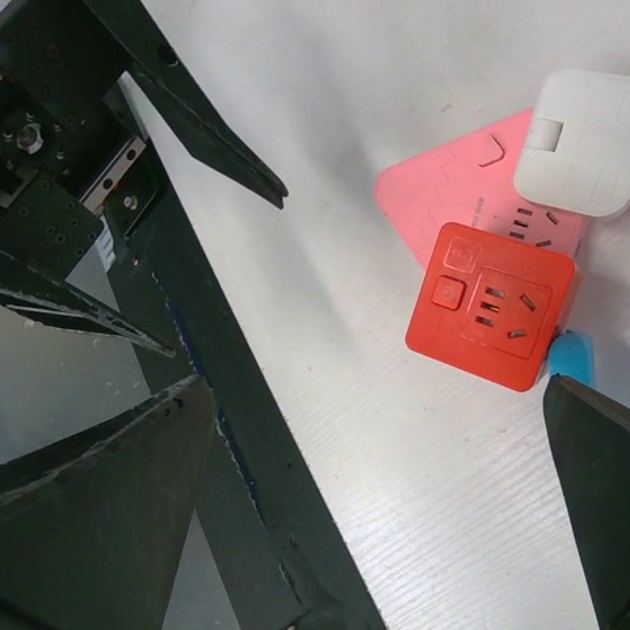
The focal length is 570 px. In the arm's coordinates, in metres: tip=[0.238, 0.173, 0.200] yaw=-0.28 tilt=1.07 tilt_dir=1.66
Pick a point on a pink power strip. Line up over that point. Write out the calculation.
Pink power strip: pixel (448, 187)
Going straight down, the gripper lands at: (516, 380)
Gap right in the picture ≈ -0.052 m
Gap up in the picture ≈ 0.101 m
Picture right, in the arm's axes = (cos(yaw), sin(yaw)) = (cos(-0.28), sin(-0.28)) = (0.961, -0.276)
Picture up, in the arm's axes = (-sin(yaw), cos(yaw)) = (0.276, 0.961)
Move = gap right · picture right + gap up · picture up = -0.052 · (0.961, -0.276) + 0.101 · (0.276, 0.961) = (-0.022, 0.111) m
Goal = tip + move = (0.238, 0.173) + (-0.022, 0.111) = (0.216, 0.284) m
Length of the move = √((-0.022)² + 0.111²) = 0.113 m
Lined up before the move (within 0.02 m)? 0.113 ≥ 0.02, so no
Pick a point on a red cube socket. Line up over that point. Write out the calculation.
Red cube socket: pixel (498, 289)
Going straight down, the gripper lands at: (516, 380)
Gap right in the picture ≈ -0.005 m
Gap up in the picture ≈ 0.037 m
Picture right, in the arm's axes = (cos(yaw), sin(yaw)) = (cos(-0.28), sin(-0.28)) = (0.961, -0.276)
Picture up, in the arm's axes = (-sin(yaw), cos(yaw)) = (0.276, 0.961)
Move = gap right · picture right + gap up · picture up = -0.005 · (0.961, -0.276) + 0.037 · (0.276, 0.961) = (0.005, 0.037) m
Goal = tip + move = (0.238, 0.173) + (0.005, 0.037) = (0.243, 0.210) m
Length of the move = √(0.005² + 0.037²) = 0.037 m
Lined up before the move (within 0.02 m)? 0.037 ≥ 0.02, so no
